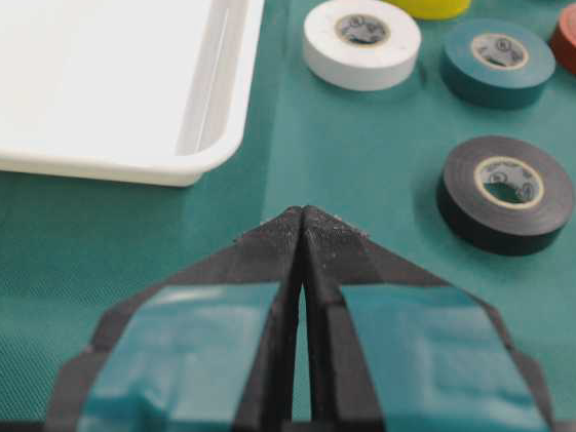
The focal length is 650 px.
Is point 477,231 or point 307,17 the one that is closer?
point 477,231

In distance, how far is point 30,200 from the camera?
0.34m

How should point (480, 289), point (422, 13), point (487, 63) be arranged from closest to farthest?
point (480, 289)
point (487, 63)
point (422, 13)

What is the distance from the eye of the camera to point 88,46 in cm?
42.2

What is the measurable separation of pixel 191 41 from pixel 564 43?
0.829 ft

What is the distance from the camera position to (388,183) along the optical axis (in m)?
0.37

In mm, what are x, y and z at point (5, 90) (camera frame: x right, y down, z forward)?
(-171, -76, 391)

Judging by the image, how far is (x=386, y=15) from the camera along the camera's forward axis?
0.44 m

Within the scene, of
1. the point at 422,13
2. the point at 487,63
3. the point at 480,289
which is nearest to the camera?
the point at 480,289

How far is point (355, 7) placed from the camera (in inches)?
17.49

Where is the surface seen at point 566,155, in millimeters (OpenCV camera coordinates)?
(168, -37, 394)

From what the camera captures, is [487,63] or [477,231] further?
[487,63]

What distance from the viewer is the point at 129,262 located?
32.3 centimetres

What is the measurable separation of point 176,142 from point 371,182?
0.11 metres

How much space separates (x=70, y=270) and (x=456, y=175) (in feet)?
0.68

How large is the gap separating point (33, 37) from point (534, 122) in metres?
0.33

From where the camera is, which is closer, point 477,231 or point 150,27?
point 477,231

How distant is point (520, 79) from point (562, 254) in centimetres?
12.4

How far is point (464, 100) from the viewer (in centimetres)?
41.8

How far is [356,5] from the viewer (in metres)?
0.45

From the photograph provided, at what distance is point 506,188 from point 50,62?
0.29 m

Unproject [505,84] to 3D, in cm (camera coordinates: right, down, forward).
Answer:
(13.5, -8.2, 40.5)

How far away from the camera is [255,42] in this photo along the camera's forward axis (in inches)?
14.96
